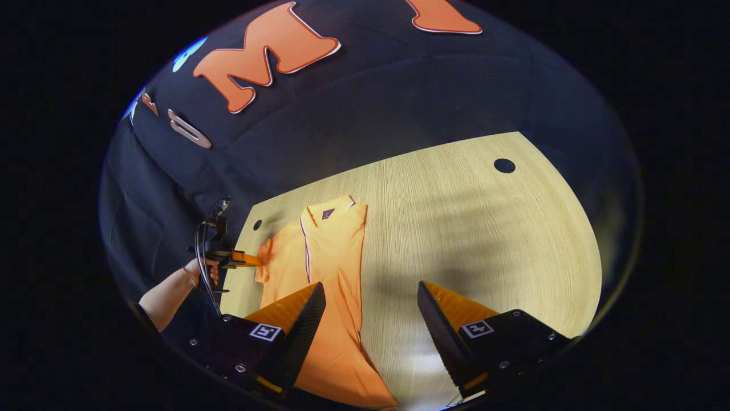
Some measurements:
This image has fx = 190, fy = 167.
what is distance of the spot at pixel column 355, row 317 to the camera
(in cm)
26.4 cm

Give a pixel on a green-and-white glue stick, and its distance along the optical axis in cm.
This photo doesn't show any green-and-white glue stick.

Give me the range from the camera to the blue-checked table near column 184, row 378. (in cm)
I can't find the blue-checked table in this picture.

How long would a straight line from the spot at pixel column 486, row 144 to the pale wood-grain table near column 484, row 228 be? (in cm)
27.4 cm

